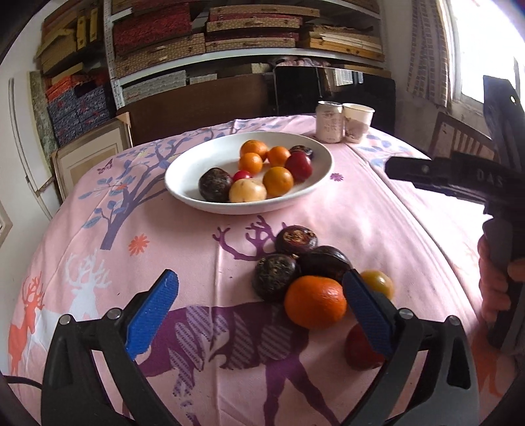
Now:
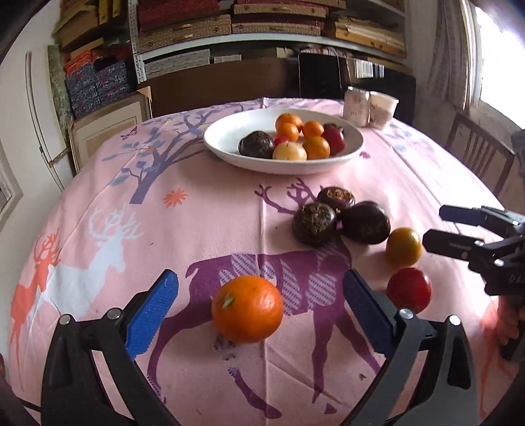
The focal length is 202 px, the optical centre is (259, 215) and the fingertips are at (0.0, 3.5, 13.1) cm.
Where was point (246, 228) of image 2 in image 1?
[201, 278]
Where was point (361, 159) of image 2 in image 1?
[332, 183]
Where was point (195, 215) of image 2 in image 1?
[155, 264]
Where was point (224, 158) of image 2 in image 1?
[183, 200]
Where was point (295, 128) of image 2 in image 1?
[257, 158]
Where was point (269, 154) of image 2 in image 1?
[226, 194]
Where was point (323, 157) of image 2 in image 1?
[284, 192]
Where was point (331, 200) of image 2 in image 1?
[288, 244]
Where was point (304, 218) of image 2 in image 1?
[261, 274]
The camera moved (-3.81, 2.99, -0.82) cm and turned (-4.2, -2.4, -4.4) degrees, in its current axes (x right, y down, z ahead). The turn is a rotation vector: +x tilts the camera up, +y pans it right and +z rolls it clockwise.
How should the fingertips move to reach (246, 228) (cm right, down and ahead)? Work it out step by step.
In image 1: (201, 278)
Lens distortion: too large to triangulate
Depth by eye ≈ 19.3 cm
Right of the camera = (x − centre x) × depth ÷ focal length = (246 − 259) × 19.3 ÷ 202 = -1.2 cm
Down from the camera = (y − centre y) × depth ÷ focal length = (228 − 215) × 19.3 ÷ 202 = 1.2 cm
From the fingertips = (right, down, depth) − fingertips = (-1.2, 1.2, 19.3) − (0.0, 3.5, 13.1) = (-1.2, -2.3, 6.2) cm
Between the fingers? no
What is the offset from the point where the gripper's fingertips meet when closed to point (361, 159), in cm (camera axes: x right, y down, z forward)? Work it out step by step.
In image 1: (332, 183)
Lens distortion: too large to triangulate
Depth by eye ≈ 28.6 cm
Right of the camera ≈ 16.2 cm
Down from the camera ≈ -9.0 cm
From the fingertips = (right, down, depth) − fingertips = (16.2, -9.0, 28.6) − (0.0, 3.5, 13.1) = (16.2, -12.5, 15.5) cm
Between the fingers? no
